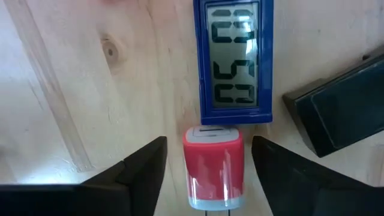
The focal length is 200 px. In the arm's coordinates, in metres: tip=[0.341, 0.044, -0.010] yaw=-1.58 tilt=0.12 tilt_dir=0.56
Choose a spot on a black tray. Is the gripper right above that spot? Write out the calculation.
Black tray: pixel (342, 108)
Going straight down, the gripper lands at: (211, 143)
Gap right in the image: about 0.060 m
Gap up in the image: about 0.024 m
Image right, in the arm's axes = (cos(yaw), sin(yaw)) = (cos(-1.58), sin(-1.58)) = (-0.009, -1.000)
Image up, in the arm's axes = (-sin(yaw), cos(yaw)) = (1.000, -0.009)
Move = gap right * image right + gap up * image up = 0.060 * (-0.009, -1.000) + 0.024 * (1.000, -0.009) = (0.023, -0.060) m
Goal = tip + move = (0.341, 0.044) + (0.023, -0.060) = (0.364, -0.016) m
Distance to move = sqrt(0.023^2 + (-0.060)^2) = 0.064 m
Lined up (within 0.02 m)? 0.064 >= 0.02, so no
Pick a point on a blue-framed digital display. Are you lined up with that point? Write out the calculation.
Blue-framed digital display: pixel (234, 60)
Going straight down, the gripper lands at: (211, 143)
Gap right in the image: about 0.010 m
Gap up in the image: about 0.045 m
Image right, in the arm's axes = (cos(yaw), sin(yaw)) = (cos(-1.58), sin(-1.58)) = (-0.009, -1.000)
Image up, in the arm's axes = (-sin(yaw), cos(yaw)) = (1.000, -0.009)
Move = gap right * image right + gap up * image up = 0.010 * (-0.009, -1.000) + 0.045 * (1.000, -0.009) = (0.045, -0.010) m
Goal = tip + move = (0.341, 0.044) + (0.045, -0.010) = (0.386, 0.034) m
Distance to move = sqrt(0.045^2 + (-0.010)^2) = 0.046 m
Lined up (within 0.02 m)? 0.046 >= 0.02, so no
